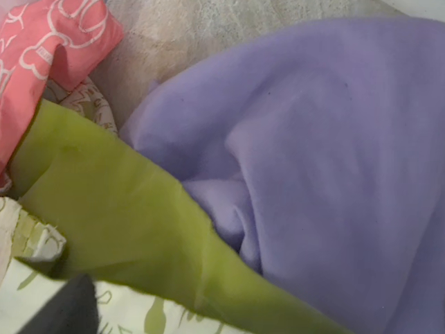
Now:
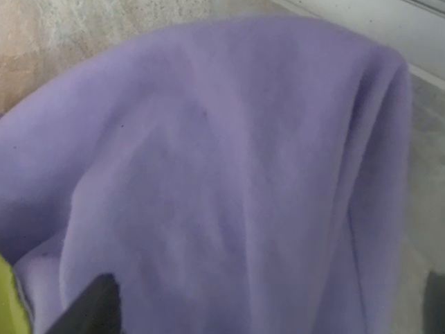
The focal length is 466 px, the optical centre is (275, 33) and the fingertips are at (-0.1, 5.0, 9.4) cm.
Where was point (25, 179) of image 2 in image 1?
[181, 127]
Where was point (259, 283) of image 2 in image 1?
[391, 192]
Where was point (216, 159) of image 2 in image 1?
[353, 114]
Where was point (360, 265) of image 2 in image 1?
out of view
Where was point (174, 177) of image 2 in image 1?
[322, 123]
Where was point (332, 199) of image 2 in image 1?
out of view
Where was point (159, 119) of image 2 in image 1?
[308, 86]
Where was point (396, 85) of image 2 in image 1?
out of view
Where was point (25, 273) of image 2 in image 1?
[192, 186]
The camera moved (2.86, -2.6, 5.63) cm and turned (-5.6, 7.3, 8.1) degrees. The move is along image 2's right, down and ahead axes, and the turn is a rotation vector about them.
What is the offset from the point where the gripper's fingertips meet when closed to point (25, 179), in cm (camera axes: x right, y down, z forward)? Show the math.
In image 1: (181, 127)
Lens distortion: small
Corrected for the turn = (181, 127) rotated by (5.6, -7.3, -8.1) degrees = (131, 99)
Parallax in x = 131 - 25 = 106 px
Pixels from centre = 131 - 275 = -144 px
Depth = (focal length * move right - pixels from centre * move ahead) / parallax = (466 * 2.86 - (-144) * 5.63) / 106 = (1332.76 - (-810.72)) / 106 = 2143.48 / 106 = 20.2 cm
Right of the camera ~ -10.8 cm
Down from the camera ~ 5.9 cm
Offset = (right, down, depth) - fingertips = (-10.8, 5.9, 20.2) - (-0.1, 5.0, 9.4) = (-10.7, 0.9, 10.8) cm
Between the fingers? no
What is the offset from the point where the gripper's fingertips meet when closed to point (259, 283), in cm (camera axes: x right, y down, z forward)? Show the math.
In image 1: (391, 192)
Lens distortion: small
Corrected for the turn = (391, 192) rotated by (5.6, -7.3, -8.1) degrees = (344, 127)
Parallax in y = 127 - 283 = -156 px
Pixels from centre = 127 - 33 = 94 px
Depth = (focal length * move down - pixels from centre * move ahead) / parallax = (466 * (-2.6) - 94 * 5.63) / (-156) = (-1211.6 - 529.22) / (-156) = -1740.82 / (-156) = 11.2 cm
Right of the camera ~ -0.4 cm
Down from the camera ~ 5.6 cm
Offset = (right, down, depth) - fingertips = (-0.4, 5.6, 11.2) - (-0.1, 5.0, 9.4) = (-0.3, 0.6, 1.8) cm
Between the fingers? maybe
